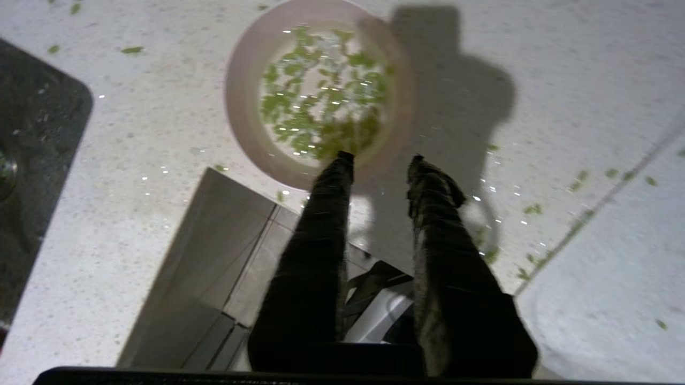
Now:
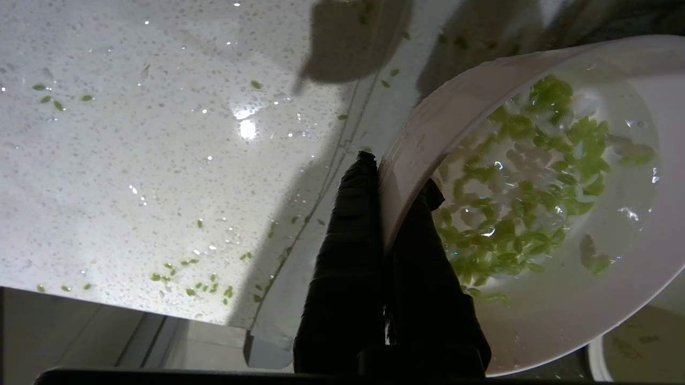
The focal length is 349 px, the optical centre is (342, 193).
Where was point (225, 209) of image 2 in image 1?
[525, 140]
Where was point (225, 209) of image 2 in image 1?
[525, 139]
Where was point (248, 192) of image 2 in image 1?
[559, 125]
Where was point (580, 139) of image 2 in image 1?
out of view
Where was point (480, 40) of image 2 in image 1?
out of view
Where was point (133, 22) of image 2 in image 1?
out of view
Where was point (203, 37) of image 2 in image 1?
out of view
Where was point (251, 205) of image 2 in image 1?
[557, 142]
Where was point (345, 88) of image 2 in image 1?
out of view
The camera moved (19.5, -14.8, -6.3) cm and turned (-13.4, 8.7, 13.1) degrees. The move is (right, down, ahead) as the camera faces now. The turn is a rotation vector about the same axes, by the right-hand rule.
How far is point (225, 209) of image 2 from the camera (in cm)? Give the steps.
In image 1: (525, 140)
Lens distortion: small
Corrected for the turn = (525, 140) rotated by (13.4, -8.7, -13.1) degrees = (447, 23)
Disparity in x = 447 − 225 = 222 px
Pixels from centre = 447 − 342 = 105 px
Depth = (focal length × move right − pixels from centre × move ahead) / disparity = (349 × 19.5 − 105 × (-6.3)) / 222 = (6805.5 − (-661.5)) / 222 = 7467 / 222 = 33.6 cm
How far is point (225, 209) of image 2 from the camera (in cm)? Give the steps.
In image 1: (525, 139)
Lens distortion: small
Corrected for the turn = (525, 139) rotated by (13.4, -8.7, -13.1) degrees = (447, 22)
Disparity in x = 447 − 225 = 222 px
Pixels from centre = 447 − 342 = 105 px
Depth = (focal length × move right − pixels from centre × move ahead) / disparity = (349 × 19.5 − 105 × (-6.3)) / 222 = (6805.5 − (-661.5)) / 222 = 7467 / 222 = 33.6 cm
